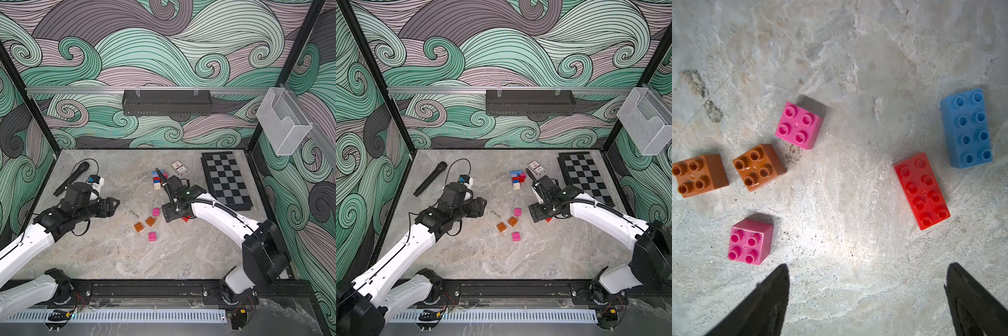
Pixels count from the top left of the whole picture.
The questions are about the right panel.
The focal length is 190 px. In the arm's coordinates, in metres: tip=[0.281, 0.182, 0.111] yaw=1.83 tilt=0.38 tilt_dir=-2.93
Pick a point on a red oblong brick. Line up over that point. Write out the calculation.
Red oblong brick: at (921, 190)
Where the gripper would land: (864, 209)
Gap right in the image ≈ 0.052 m
Gap up in the image ≈ 0.022 m
Image right, in the arm's axes = (cos(yaw), sin(yaw)) = (cos(1.83), sin(1.83)) = (-0.256, 0.967)
Image up, in the arm's axes = (-sin(yaw), cos(yaw)) = (-0.967, -0.256)
Move = gap right · image right + gap up · image up = 0.052 · (-0.256, 0.967) + 0.022 · (-0.967, -0.256) = (-0.035, 0.045) m
Goal = tip + move = (0.281, 0.182) + (-0.035, 0.045) = (0.246, 0.227) m
Length of the move = √((-0.035)² + 0.045²) = 0.057 m
Lined up already (within 0.02 m)? 0.057 ≥ 0.02, so no
